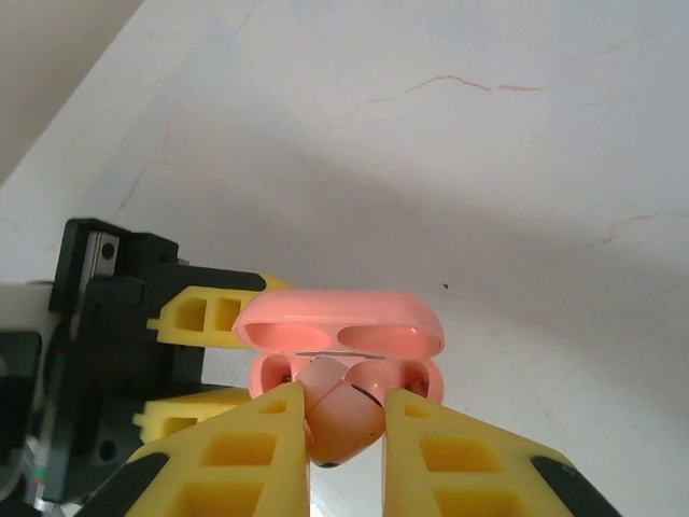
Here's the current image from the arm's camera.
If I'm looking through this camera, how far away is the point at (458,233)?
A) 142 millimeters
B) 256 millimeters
B)
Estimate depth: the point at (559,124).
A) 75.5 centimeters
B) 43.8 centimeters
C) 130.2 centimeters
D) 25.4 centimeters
D)
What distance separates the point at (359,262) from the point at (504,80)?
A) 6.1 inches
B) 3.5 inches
A)
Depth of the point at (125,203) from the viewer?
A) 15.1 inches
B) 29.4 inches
A)
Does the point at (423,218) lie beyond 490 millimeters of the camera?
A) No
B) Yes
A)
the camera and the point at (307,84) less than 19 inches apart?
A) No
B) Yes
B)
